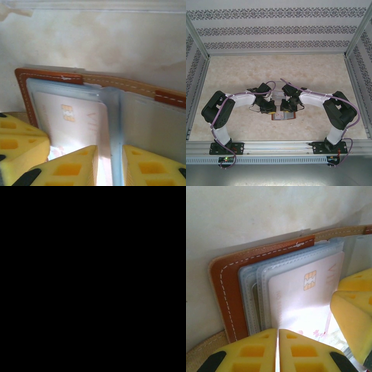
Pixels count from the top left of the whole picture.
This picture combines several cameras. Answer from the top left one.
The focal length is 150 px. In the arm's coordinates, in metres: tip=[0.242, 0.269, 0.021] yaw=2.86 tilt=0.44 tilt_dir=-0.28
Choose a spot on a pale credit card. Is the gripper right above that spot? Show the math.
Pale credit card: at (78, 120)
Spot straight below the gripper: (110, 152)
Error right in the image ≈ -0.021 m
Error up in the image ≈ 0.017 m
Image right, in the arm's axes = (cos(yaw), sin(yaw)) = (cos(2.86), sin(2.86)) = (-0.961, 0.278)
Image up, in the arm's axes = (-sin(yaw), cos(yaw)) = (-0.278, -0.961)
Move = error right * image right + error up * image up = -0.021 * (-0.961, 0.278) + 0.017 * (-0.278, -0.961) = (0.015, -0.022) m
New position = tip + move = (0.242, 0.269) + (0.015, -0.022) = (0.257, 0.247) m
Length of the move = sqrt(0.015^2 + (-0.022)^2) = 0.027 m
Lined up (within 0.02 m)? 0.027 >= 0.02, so no
